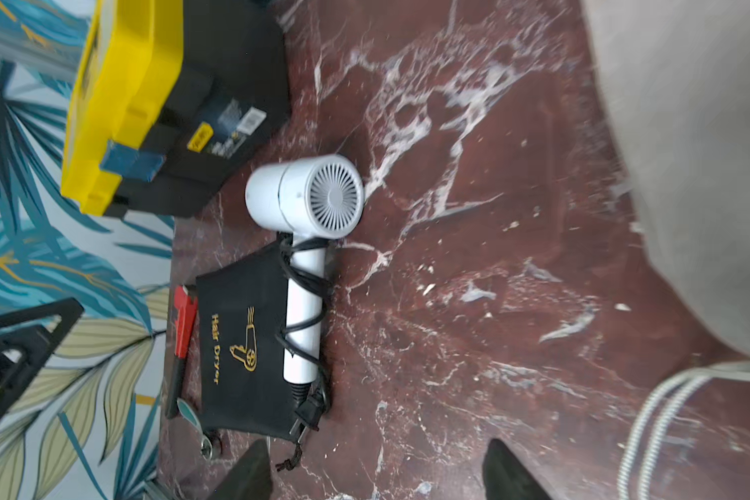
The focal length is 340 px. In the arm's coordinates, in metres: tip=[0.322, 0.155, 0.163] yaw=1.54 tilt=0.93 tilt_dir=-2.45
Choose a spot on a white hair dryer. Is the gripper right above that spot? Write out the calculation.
White hair dryer: at (304, 196)
Going straight down, the gripper lands at: (541, 390)
Offset right in the picture ≈ -0.150 m
Offset up in the picture ≈ 0.133 m
Picture right, in the arm's axes = (cos(yaw), sin(yaw)) = (cos(1.54), sin(1.54)) = (0.031, 1.000)
Picture up, in the arm's axes = (-sin(yaw), cos(yaw)) = (-1.000, 0.031)
Move = offset right × picture right + offset up × picture up = -0.150 × (0.031, 1.000) + 0.133 × (-1.000, 0.031) = (-0.138, -0.146) m
New position = tip + move = (0.322, 0.155) + (-0.138, -0.146) = (0.184, 0.009) m
Length of the move = √((-0.138)² + (-0.146)²) = 0.201 m
Lined up (within 0.02 m)? 0.201 ≥ 0.02, so no
